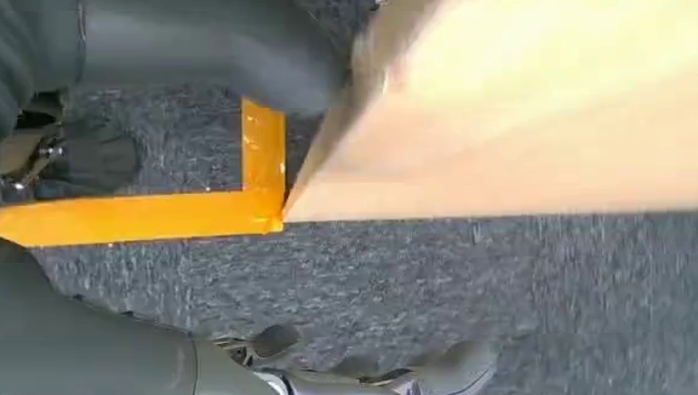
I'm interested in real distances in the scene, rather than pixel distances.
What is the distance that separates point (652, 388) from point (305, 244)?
64.3 cm

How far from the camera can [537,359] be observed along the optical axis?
83.4cm

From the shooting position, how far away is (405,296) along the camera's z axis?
0.81 m

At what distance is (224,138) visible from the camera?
78.3 cm

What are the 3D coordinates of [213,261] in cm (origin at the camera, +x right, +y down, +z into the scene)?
(-19.7, 9.4, 76.6)

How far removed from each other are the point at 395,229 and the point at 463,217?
0.369ft

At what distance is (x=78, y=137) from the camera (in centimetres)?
73.8

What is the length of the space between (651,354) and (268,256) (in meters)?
0.67

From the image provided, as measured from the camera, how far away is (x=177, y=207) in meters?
0.76

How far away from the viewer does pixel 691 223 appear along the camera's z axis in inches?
35.55

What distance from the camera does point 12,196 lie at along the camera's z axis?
28.12 inches

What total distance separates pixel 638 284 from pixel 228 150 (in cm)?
71.1

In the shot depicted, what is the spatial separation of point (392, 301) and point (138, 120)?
458mm

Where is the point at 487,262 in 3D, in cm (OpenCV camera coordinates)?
(22.3, 10.4, 83.2)

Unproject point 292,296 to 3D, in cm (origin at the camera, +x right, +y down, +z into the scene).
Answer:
(-8.4, 14.8, 77.9)

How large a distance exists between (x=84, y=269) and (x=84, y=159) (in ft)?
0.51

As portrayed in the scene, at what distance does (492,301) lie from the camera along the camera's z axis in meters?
0.83

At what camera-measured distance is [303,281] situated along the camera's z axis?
30.85 inches
